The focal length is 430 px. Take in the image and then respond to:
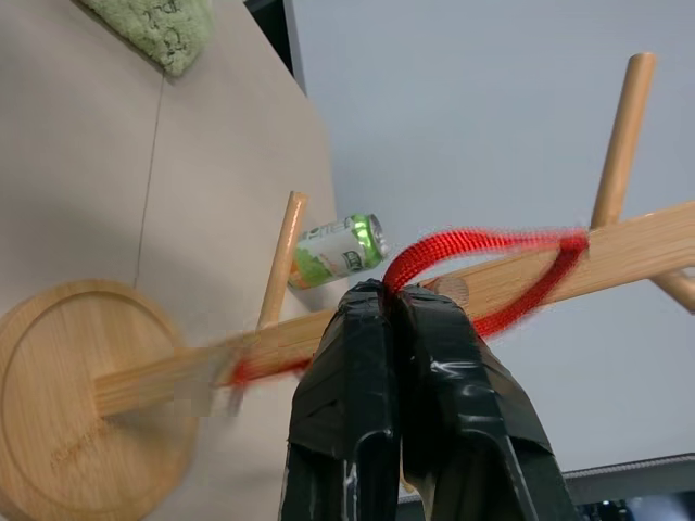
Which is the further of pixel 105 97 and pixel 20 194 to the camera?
pixel 105 97

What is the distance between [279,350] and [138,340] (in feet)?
0.39

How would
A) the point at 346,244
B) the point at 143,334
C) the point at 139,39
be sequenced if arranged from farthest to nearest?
1. the point at 346,244
2. the point at 139,39
3. the point at 143,334

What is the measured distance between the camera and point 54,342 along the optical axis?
0.21m

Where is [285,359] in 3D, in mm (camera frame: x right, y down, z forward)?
(-24, 44, 186)

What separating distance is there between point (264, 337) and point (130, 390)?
3.14 inches

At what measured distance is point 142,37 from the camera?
349mm

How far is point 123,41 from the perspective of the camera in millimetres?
350

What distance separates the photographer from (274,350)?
189 mm

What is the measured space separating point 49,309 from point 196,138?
24.0 centimetres

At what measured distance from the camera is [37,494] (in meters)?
0.18

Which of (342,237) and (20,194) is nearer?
(20,194)

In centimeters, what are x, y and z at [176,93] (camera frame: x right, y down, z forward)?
(-15.5, -15.5, 40.0)

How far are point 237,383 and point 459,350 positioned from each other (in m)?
0.15

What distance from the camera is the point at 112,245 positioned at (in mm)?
275

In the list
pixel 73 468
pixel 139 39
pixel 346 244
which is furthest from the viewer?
pixel 346 244

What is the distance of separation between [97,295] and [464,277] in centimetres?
20.4

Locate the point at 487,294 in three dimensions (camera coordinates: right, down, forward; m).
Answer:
(0.050, 0.012, 0.146)

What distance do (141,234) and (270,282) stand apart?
0.14 meters

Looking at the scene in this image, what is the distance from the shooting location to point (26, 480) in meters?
0.18

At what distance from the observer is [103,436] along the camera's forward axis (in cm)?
21.4

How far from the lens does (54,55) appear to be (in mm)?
283
